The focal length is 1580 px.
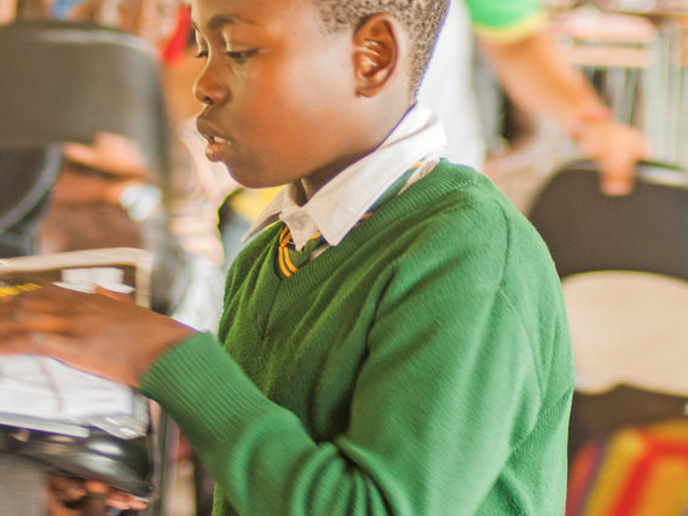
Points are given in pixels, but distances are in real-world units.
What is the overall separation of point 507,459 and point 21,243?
7.36 ft

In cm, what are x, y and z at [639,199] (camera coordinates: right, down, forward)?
(52, -10, 278)

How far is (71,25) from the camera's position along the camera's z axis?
9.92 ft

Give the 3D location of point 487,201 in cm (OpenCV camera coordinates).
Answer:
(10, -4, 105)

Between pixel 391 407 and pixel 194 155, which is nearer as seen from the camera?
pixel 391 407

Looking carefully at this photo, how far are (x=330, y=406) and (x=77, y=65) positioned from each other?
208 centimetres

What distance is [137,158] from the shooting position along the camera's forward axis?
3041mm

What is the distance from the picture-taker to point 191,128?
10.9 ft

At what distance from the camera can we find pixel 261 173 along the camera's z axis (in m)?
1.13

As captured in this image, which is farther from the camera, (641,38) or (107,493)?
(641,38)

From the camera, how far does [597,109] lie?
283 centimetres

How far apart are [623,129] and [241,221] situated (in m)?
0.78

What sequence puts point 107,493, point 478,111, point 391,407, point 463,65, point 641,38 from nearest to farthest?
point 391,407 < point 107,493 < point 463,65 < point 478,111 < point 641,38

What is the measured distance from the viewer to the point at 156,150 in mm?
3018

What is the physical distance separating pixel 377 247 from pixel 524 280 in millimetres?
105

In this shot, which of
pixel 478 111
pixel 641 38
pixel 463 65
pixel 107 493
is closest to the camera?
pixel 107 493

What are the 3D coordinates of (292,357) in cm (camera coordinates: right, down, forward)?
(-4, 7, 106)

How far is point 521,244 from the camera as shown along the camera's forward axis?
1.04 metres

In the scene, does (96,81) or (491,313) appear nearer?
(491,313)

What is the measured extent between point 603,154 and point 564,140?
680 centimetres

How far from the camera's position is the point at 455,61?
2.58 m

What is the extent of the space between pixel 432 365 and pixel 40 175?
7.70 feet

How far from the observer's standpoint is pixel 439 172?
3.63 feet
